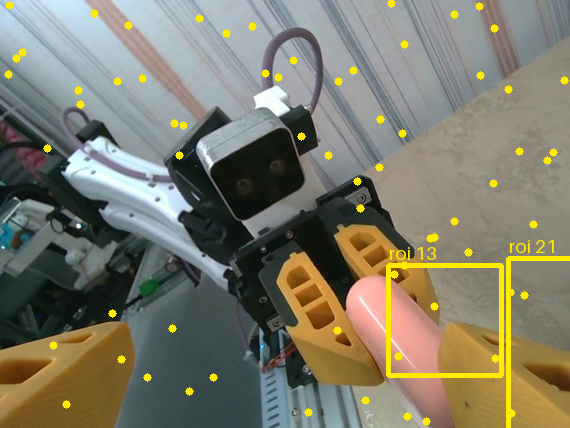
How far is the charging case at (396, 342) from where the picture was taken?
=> 4.4 inches.
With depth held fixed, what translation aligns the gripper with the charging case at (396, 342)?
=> 1.4 inches to the right; 0.6 inches down.
